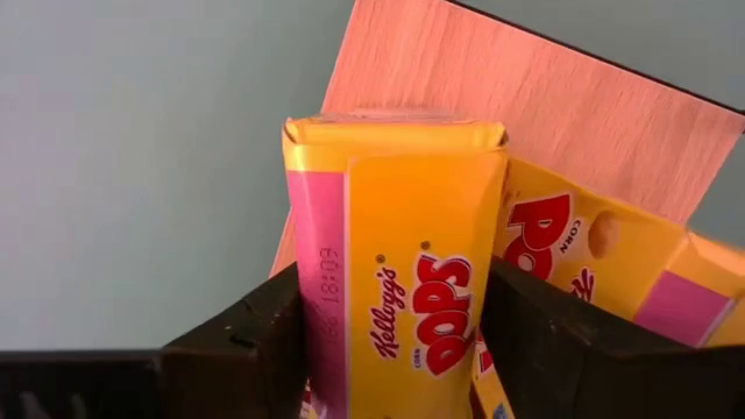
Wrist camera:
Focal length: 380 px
The arm's lateral step to align the jaws with the yellow box @ [401, 256] is 0.5 cm to the left.
